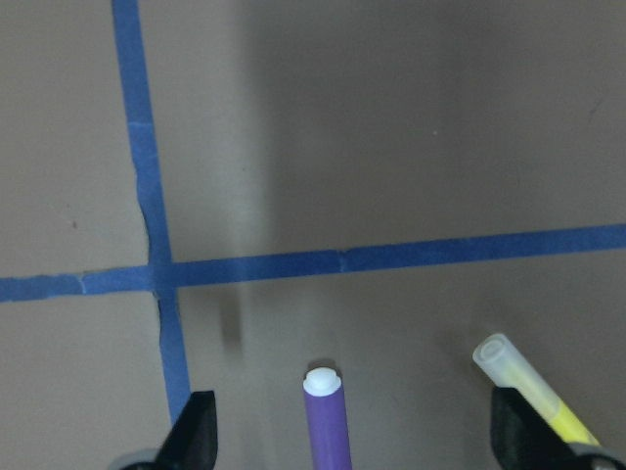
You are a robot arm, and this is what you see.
From the fingertips, the distance to the purple pen comes to 3.1 cm.
